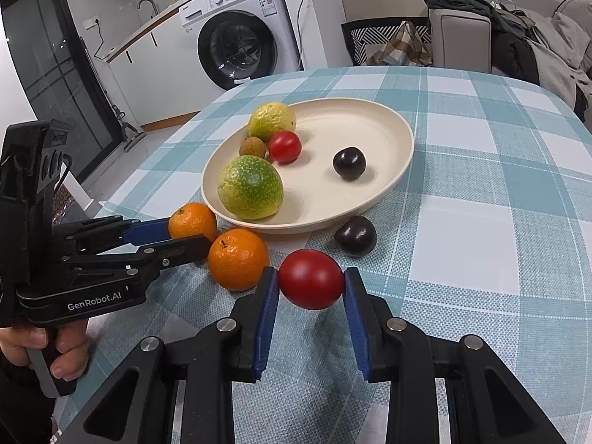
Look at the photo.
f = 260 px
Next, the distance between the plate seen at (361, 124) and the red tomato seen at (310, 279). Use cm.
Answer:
about 20.5 cm
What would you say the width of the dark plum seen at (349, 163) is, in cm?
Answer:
about 2.6 cm
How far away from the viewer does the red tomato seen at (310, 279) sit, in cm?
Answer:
about 11.1 cm
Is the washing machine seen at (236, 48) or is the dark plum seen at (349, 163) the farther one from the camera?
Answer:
the washing machine
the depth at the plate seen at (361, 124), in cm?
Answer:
about 26.4 cm
